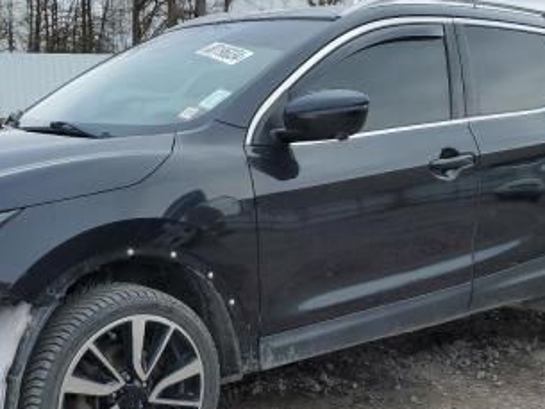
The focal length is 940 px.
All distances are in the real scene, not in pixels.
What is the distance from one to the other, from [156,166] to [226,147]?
0.30 metres

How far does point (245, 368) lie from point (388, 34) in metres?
1.53

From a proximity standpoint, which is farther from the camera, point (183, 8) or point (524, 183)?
point (183, 8)

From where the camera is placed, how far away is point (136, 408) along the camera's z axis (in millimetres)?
3146

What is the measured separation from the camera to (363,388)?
14.3ft

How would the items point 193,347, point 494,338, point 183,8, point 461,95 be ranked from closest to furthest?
1. point 193,347
2. point 461,95
3. point 494,338
4. point 183,8

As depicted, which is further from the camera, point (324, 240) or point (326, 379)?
point (326, 379)

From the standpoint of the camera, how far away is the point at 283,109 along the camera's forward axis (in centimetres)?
356

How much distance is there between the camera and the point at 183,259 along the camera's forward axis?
128 inches

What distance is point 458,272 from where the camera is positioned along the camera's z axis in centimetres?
418

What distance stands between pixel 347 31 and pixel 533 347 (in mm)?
2100

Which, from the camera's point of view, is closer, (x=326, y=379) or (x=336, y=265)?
(x=336, y=265)

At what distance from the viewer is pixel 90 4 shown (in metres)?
40.8

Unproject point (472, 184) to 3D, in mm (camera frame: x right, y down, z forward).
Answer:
(853, -79, 4151)

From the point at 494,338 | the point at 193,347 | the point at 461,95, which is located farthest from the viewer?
the point at 494,338

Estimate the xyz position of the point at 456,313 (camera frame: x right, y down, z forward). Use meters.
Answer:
(0.81, 0.49, 4.22)

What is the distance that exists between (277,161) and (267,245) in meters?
0.31

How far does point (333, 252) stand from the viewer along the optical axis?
3664 millimetres

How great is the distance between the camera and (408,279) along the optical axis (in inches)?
156

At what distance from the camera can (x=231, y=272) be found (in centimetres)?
338

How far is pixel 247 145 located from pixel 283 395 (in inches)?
52.8

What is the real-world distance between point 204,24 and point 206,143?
1243 mm

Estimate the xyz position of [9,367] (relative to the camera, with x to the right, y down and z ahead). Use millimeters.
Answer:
(-824, 508, 2861)
